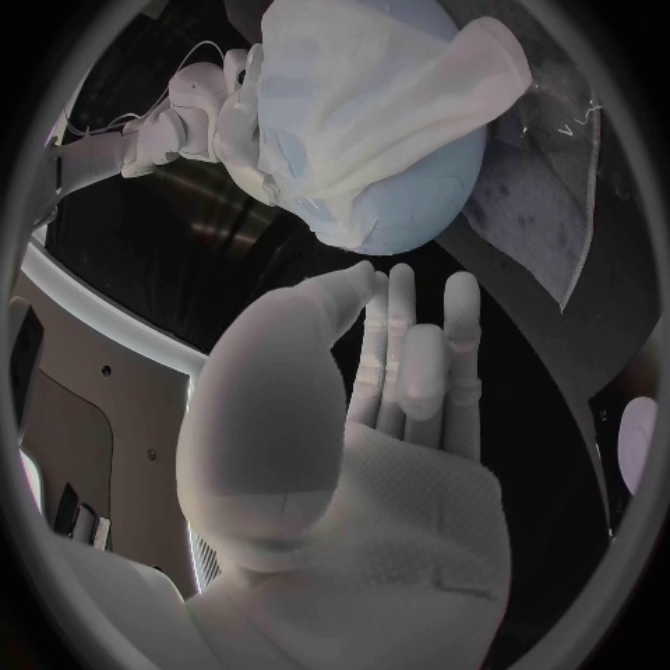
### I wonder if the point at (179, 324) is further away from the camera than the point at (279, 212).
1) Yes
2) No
1)

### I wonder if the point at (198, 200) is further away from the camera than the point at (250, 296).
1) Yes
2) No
2)

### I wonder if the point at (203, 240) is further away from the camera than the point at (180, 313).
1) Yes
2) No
2)

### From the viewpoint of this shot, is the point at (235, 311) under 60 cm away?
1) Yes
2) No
2)

